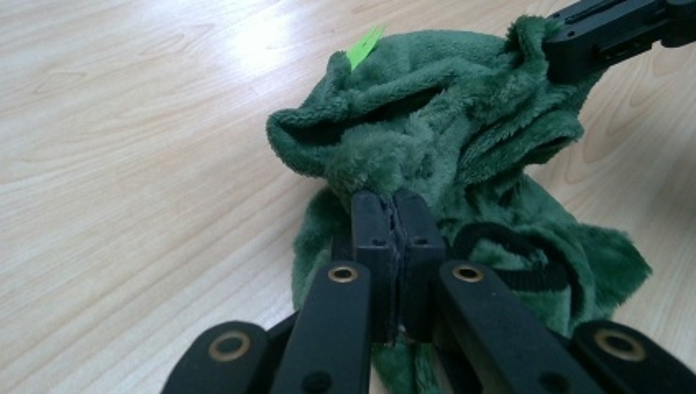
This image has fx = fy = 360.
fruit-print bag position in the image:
no fruit-print bag in this image
the surface at <573, 82> depth value (inches):
6.0
the surface at <315, 97> depth (from camera) (inches):
5.8
